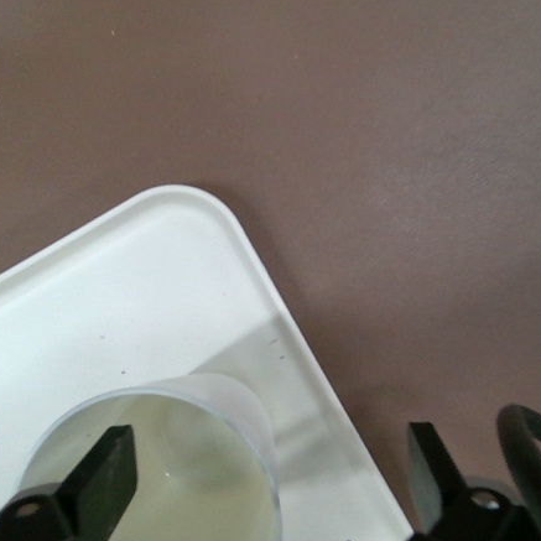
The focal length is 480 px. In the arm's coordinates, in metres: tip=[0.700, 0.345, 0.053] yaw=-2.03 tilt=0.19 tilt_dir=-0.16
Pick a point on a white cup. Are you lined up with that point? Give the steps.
White cup: at (204, 498)
Going straight down, the gripper lands at: (283, 399)
Gap right in the picture ≈ -0.034 m
Gap up in the picture ≈ -0.041 m
Picture right, in the arm's axes = (cos(yaw), sin(yaw)) = (cos(-2.03), sin(-2.03)) = (-0.443, -0.896)
Picture up, in the arm's axes = (-sin(yaw), cos(yaw)) = (0.896, -0.443)
Move = gap right × picture right + gap up × picture up = -0.034 × (-0.443, -0.896) + (-0.041) × (0.896, -0.443) = (-0.022, 0.049) m
Goal = tip + move = (0.700, 0.345) + (-0.022, 0.049) = (0.678, 0.394) m
Distance to move = √((-0.022)² + 0.049²) = 0.054 m
Lined up (within 0.02 m)? 0.054 ≥ 0.02, so no
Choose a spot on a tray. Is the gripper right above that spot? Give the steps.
Tray: at (157, 292)
Going straight down, the gripper lands at: (283, 399)
Gap right in the picture ≈ -0.057 m
Gap up in the picture ≈ 0.049 m
Picture right, in the arm's axes = (cos(yaw), sin(yaw)) = (cos(-2.03), sin(-2.03)) = (-0.443, -0.896)
Picture up, in the arm's axes = (-sin(yaw), cos(yaw)) = (0.896, -0.443)
Move = gap right × picture right + gap up × picture up = -0.057 × (-0.443, -0.896) + 0.049 × (0.896, -0.443) = (0.069, 0.029) m
Goal = tip + move = (0.700, 0.345) + (0.069, 0.029) = (0.769, 0.374) m
Distance to move = √(0.069² + 0.029²) = 0.075 m
Lined up (within 0.02 m)? 0.075 ≥ 0.02, so no
